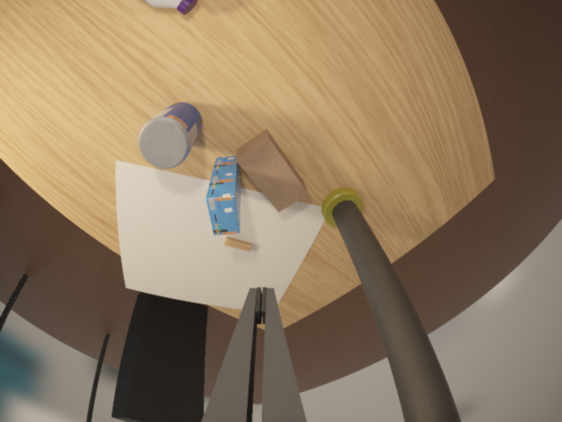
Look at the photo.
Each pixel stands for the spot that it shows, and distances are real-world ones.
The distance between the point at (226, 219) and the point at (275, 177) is 11.7 centimeters.
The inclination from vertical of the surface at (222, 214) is 90 degrees.
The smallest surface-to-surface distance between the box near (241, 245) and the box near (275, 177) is 12.6 centimeters.
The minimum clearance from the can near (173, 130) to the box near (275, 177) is 7.0 centimeters.
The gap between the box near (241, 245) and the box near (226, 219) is 11.8 centimeters.
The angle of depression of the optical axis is 54 degrees.
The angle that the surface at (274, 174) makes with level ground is 0 degrees.
